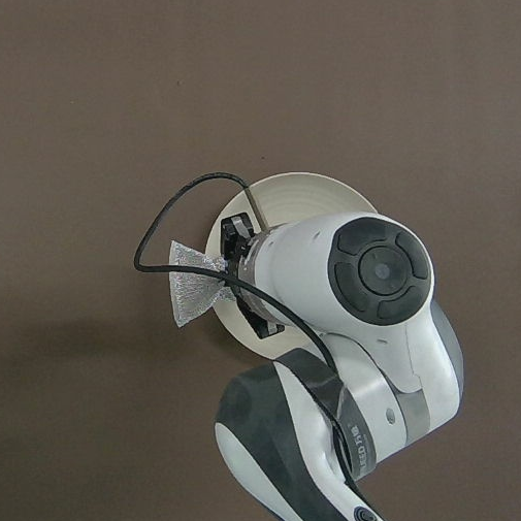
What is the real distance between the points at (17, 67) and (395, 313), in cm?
60.7
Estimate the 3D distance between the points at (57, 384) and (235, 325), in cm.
22.3
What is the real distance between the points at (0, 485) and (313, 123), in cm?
57.3
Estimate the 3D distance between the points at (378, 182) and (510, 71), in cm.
22.0
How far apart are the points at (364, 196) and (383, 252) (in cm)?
40.2
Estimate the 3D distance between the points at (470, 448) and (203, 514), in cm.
32.3
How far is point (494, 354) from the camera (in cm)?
84.2
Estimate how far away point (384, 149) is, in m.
0.872
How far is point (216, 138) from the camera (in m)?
0.874
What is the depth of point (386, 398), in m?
0.479
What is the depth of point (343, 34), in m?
0.886
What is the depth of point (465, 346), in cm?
84.3
